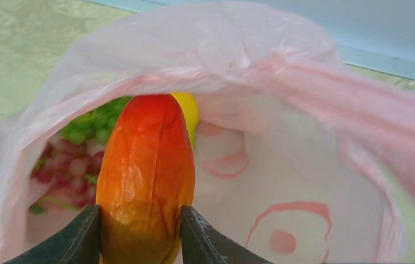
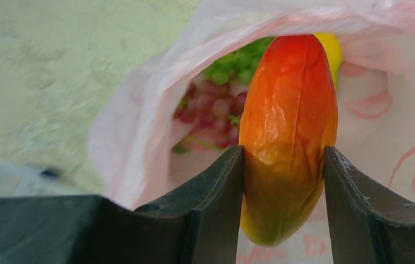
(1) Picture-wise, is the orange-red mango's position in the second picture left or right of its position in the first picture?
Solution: right
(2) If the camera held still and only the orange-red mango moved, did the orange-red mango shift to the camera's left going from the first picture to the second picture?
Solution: no
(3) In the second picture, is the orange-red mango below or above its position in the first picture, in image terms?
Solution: above
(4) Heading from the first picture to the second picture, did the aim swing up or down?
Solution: down
